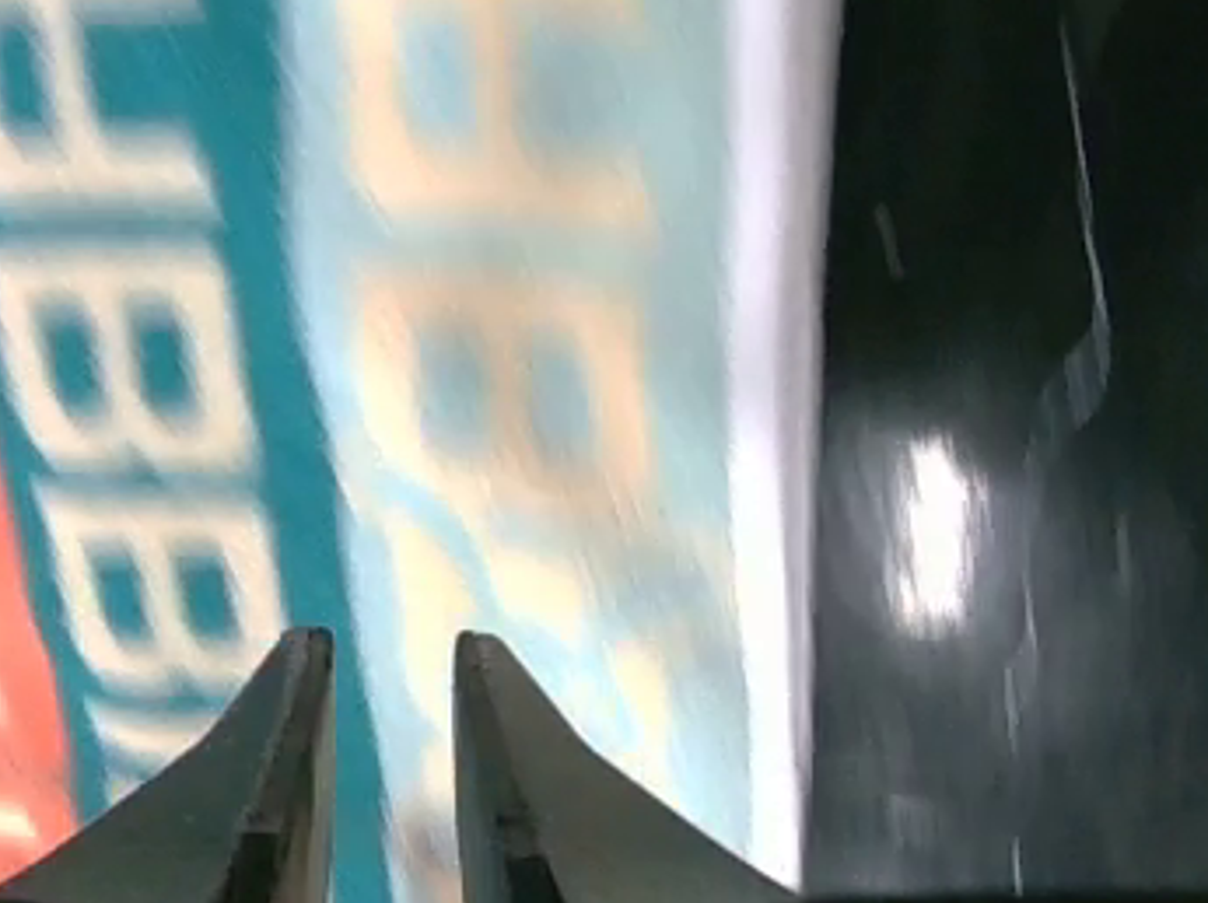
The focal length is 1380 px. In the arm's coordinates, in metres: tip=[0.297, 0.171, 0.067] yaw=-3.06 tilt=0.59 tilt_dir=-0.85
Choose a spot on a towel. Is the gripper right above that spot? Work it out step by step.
Towel: at (152, 197)
Where the gripper would land: (543, 471)
Error right in the picture: about -0.056 m
Error up in the picture: about 0.038 m
Picture right, in the arm's axes = (cos(yaw), sin(yaw)) = (cos(-3.06), sin(-3.06)) = (-0.997, -0.082)
Picture up, in the arm's axes = (-sin(yaw), cos(yaw)) = (0.082, -0.997)
Move = error right * picture right + error up * picture up = -0.056 * (-0.997, -0.082) + 0.038 * (0.082, -0.997) = (0.059, -0.033) m
New position = tip + move = (0.297, 0.171) + (0.059, -0.033) = (0.356, 0.138) m
Distance to move = sqrt(0.059^2 + (-0.033)^2) = 0.068 m
Lined up (within 0.02 m)? 0.068 >= 0.02, so no
